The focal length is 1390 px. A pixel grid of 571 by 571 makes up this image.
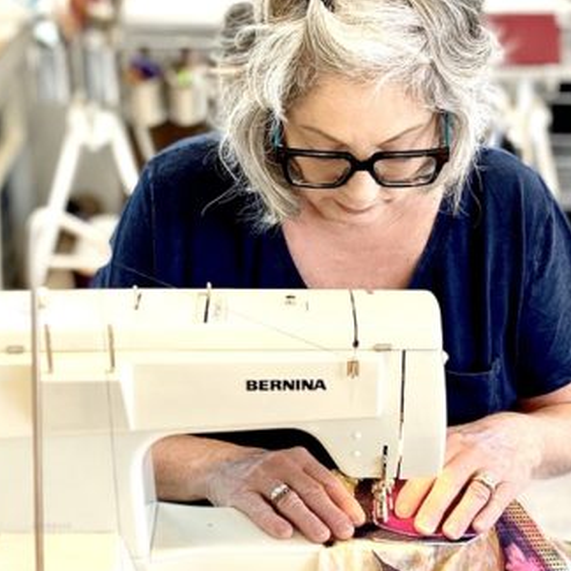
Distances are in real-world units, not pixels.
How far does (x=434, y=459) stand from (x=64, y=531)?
0.32 metres

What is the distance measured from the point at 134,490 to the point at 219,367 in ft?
0.42

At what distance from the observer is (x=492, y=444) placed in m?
1.40

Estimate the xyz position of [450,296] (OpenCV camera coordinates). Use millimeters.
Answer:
(183, 13, 1541)

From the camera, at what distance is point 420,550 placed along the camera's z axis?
1.25 metres

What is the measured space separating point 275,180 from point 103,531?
441 mm

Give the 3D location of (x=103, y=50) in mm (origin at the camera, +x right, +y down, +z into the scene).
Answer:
(-400, -516, 3046)

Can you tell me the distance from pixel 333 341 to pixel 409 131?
0.95ft

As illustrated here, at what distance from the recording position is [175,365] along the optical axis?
1.13m

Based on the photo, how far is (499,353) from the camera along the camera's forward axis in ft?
5.18

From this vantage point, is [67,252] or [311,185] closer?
[311,185]

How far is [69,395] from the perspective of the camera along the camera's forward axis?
1120mm

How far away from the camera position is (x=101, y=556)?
3.72 ft

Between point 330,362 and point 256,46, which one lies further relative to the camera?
point 256,46

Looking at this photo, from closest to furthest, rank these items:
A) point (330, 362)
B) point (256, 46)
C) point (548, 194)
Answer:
point (330, 362)
point (256, 46)
point (548, 194)

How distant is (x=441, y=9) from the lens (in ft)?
4.46

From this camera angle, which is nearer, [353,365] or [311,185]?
[353,365]

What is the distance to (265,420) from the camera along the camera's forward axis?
1.16 meters

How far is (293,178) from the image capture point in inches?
54.8

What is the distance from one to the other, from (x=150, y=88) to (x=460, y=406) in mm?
1751

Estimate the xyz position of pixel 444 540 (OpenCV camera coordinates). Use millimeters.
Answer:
(147, 234, 1275)

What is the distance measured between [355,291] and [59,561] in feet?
1.10

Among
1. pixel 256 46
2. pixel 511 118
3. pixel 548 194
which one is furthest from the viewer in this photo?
pixel 511 118
